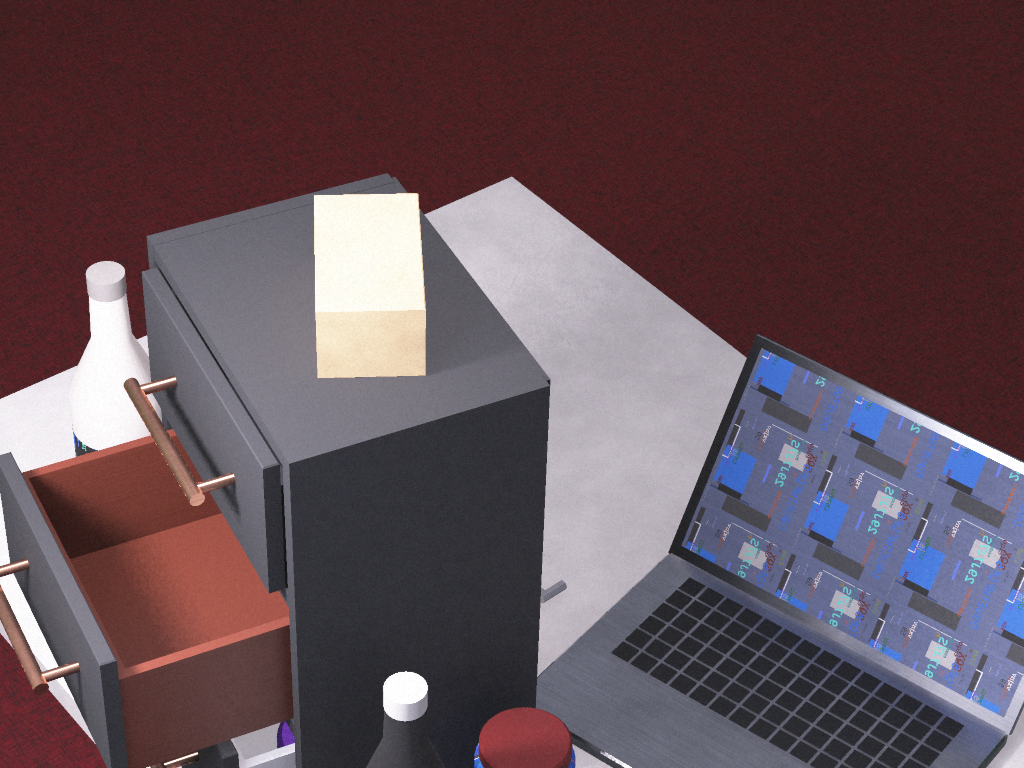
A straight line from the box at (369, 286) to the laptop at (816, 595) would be 0.58 m long.
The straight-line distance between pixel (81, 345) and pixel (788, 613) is 1.58 m.
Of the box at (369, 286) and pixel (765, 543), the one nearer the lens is the box at (369, 286).
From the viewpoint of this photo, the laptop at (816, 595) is 2.10 m away.
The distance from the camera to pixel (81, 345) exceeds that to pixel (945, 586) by 1.41 m.
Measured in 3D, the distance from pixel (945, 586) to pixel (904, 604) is 0.04 m.
